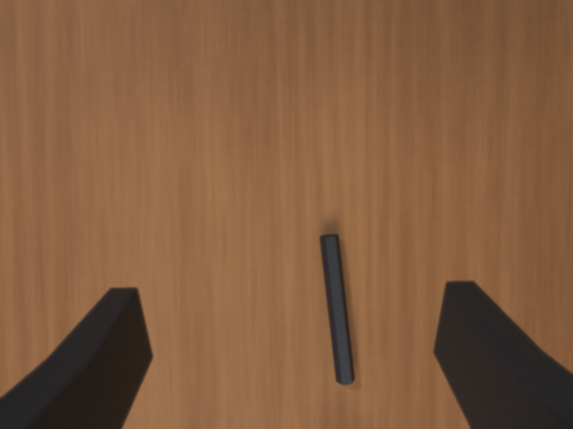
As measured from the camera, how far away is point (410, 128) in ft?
0.472

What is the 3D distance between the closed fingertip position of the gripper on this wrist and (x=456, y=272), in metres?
0.095

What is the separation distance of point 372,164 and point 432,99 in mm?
34

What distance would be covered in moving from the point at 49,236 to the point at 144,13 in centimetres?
9.1

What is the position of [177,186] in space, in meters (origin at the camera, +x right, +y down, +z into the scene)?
(-0.042, -0.011, 0.141)

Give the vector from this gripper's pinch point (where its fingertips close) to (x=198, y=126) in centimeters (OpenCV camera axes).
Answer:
(-3.5, -5.6, 6.3)

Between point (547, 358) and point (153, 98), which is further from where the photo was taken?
point (153, 98)

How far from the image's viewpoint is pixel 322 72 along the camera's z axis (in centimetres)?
14.2

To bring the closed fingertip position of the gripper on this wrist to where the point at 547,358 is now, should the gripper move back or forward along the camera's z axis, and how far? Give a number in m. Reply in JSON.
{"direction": "back", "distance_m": 0.023}

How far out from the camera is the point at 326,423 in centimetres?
14.6

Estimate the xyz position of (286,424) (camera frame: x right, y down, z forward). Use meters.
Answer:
(0.000, 0.082, 0.145)

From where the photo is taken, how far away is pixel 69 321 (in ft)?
0.464

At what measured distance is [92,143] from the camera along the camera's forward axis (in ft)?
0.458

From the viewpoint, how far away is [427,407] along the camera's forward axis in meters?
0.147

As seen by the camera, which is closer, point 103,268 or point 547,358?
point 547,358

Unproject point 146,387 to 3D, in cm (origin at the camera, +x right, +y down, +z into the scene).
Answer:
(-5.4, 6.7, 14.3)

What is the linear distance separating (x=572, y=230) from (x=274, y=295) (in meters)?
0.121

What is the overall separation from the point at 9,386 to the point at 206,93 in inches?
5.29

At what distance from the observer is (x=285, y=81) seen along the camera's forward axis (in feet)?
0.465

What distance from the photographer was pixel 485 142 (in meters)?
0.145

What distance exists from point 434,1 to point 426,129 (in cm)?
4.9

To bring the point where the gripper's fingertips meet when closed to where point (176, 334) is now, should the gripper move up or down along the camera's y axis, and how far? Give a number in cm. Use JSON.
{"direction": "down", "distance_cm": 2.4}

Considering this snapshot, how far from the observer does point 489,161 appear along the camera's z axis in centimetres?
14.5

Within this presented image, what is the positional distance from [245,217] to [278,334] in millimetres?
48
